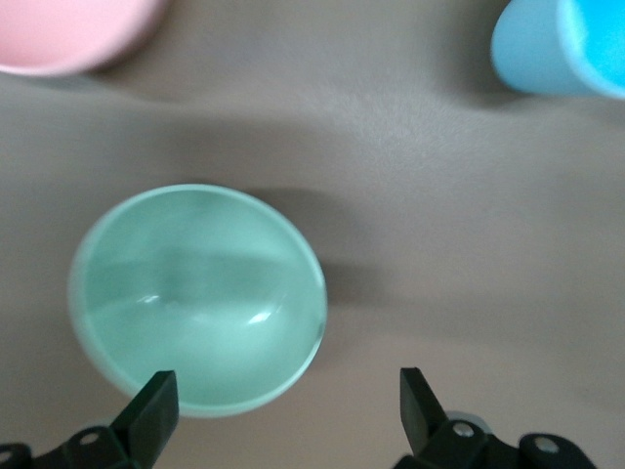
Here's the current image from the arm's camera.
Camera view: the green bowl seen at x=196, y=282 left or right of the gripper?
Left
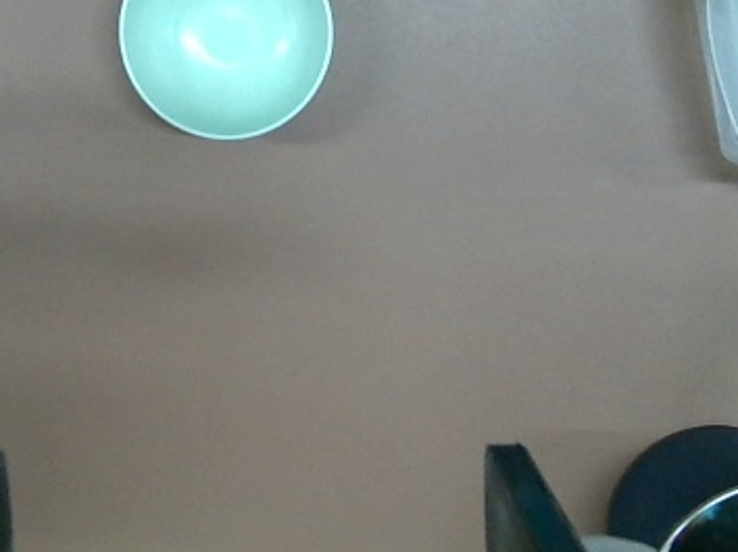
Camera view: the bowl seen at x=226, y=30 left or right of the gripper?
Left
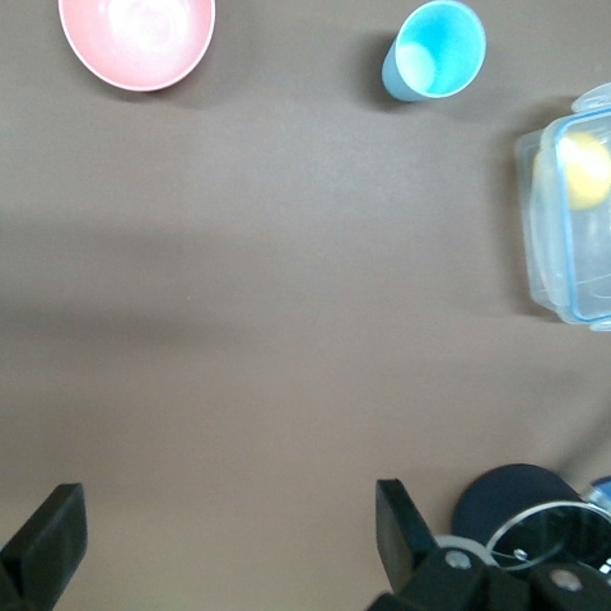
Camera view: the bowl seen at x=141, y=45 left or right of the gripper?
Left
